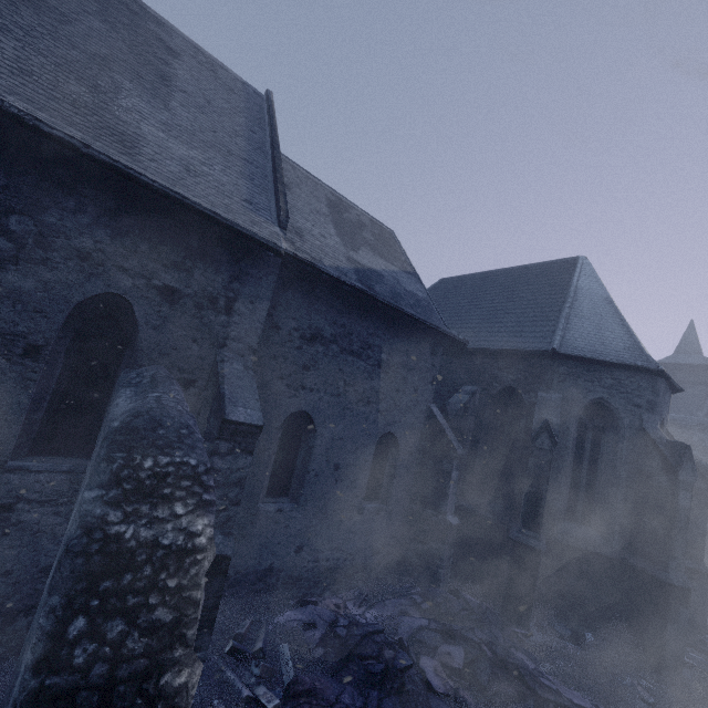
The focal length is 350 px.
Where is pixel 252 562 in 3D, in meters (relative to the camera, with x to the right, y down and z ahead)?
(-2.10, 4.32, 7.33)

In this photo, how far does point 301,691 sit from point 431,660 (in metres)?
2.42

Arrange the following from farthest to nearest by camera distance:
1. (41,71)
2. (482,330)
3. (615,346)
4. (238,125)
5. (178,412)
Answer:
(482,330) > (615,346) > (238,125) > (41,71) > (178,412)

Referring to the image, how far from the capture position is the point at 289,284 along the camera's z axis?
7668mm

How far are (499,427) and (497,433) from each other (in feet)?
0.65

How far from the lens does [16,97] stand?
460cm

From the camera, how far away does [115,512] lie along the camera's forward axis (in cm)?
249

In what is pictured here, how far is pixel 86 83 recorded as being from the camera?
585 cm

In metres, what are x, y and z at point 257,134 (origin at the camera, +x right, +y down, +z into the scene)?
(-2.52, -5.71, 9.20)

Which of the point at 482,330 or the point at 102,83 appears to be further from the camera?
the point at 482,330

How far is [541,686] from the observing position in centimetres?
625

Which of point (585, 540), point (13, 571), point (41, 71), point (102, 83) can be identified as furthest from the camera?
point (585, 540)

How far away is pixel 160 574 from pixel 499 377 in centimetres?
1132

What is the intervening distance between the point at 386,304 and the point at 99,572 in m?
7.62

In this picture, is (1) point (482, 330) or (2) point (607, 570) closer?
(2) point (607, 570)

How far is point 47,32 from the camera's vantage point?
19.4ft

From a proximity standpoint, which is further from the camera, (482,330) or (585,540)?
(482,330)

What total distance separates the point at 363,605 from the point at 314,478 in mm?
3221

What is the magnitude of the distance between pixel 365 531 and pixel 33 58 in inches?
439

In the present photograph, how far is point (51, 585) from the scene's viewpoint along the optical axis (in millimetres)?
2195

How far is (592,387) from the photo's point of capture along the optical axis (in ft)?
33.6

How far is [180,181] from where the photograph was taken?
592cm

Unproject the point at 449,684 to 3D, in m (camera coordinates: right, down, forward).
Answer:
(1.60, 5.51, 5.90)
